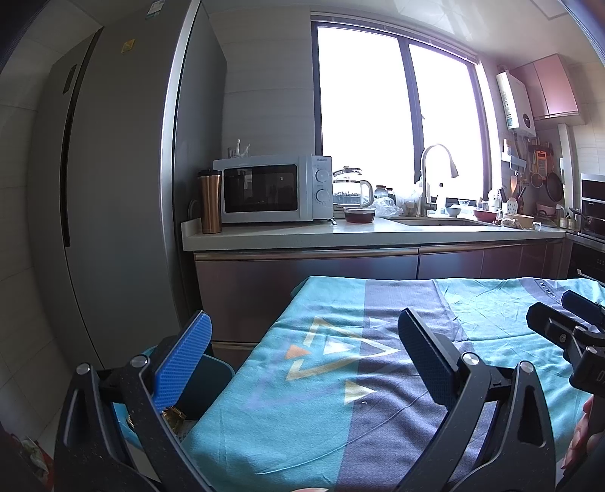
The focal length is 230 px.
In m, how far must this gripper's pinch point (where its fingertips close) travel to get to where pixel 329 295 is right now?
0.32

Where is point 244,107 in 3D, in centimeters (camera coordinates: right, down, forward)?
(-32.2, -74.3, 106.9)

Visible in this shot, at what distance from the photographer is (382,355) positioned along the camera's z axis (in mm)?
260

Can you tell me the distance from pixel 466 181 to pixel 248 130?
153.5 cm

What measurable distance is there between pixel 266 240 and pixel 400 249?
0.42m

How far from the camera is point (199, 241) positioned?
2.105 ft

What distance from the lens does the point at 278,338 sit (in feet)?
1.00

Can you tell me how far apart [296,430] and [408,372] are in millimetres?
143

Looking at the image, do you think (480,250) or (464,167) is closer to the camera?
(480,250)

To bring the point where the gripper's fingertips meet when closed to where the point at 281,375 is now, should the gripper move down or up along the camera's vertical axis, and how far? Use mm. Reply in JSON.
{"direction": "down", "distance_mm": 111}

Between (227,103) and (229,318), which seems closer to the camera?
(229,318)

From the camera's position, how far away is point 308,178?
30.92 inches

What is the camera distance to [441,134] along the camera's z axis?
1.30 meters

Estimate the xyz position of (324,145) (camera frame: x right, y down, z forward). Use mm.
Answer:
(121, -587, 1277)

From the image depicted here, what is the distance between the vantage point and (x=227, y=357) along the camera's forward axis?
0.73m

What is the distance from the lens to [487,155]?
1335 mm

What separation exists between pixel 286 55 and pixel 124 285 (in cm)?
137.9

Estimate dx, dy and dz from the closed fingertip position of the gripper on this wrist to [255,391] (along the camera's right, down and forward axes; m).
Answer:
(-0.051, 0.118, 0.075)

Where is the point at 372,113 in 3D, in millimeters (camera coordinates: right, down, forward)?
(425, -825, 1247)

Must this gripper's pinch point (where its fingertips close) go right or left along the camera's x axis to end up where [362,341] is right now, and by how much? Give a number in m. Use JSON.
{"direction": "right", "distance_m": 0.079}

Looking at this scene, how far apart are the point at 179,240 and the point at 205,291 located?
17.9 centimetres

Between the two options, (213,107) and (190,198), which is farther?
(213,107)

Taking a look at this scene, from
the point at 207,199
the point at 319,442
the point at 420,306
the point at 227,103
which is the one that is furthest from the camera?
the point at 227,103

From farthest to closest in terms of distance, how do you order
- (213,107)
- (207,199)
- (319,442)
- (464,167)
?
(464,167), (213,107), (207,199), (319,442)

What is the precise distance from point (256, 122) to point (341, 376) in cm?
121.4

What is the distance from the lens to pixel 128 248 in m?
0.54

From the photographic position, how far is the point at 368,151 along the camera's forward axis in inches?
51.15
